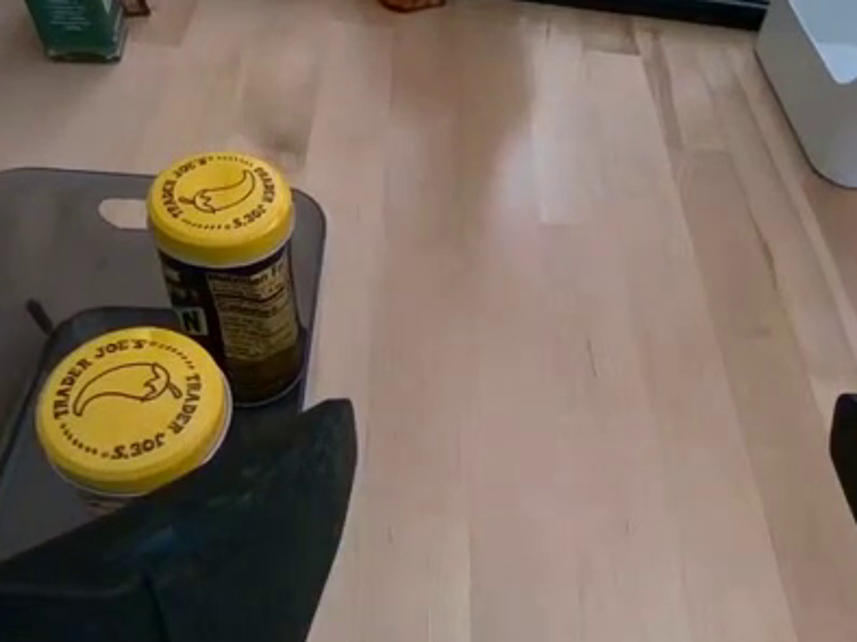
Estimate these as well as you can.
Operator: Treating the image as a 2D array with row 0 at the bottom, is the yellow lid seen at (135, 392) in a lower-numbered row than the yellow-lidded spice jar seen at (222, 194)?
Robot: yes
Operator: In a coordinate system for this image where y increases upward, would the yellow lid get a lower y value than the yellow-lidded spice jar?
Robot: yes
Operator: To move the yellow-lidded spice jar closer to the middle of the picture, which way would it have to go, left or right?
Robot: right
Operator: Would the yellow-lidded spice jar sit on the right once the photo is rotated through 180 degrees?
Robot: yes
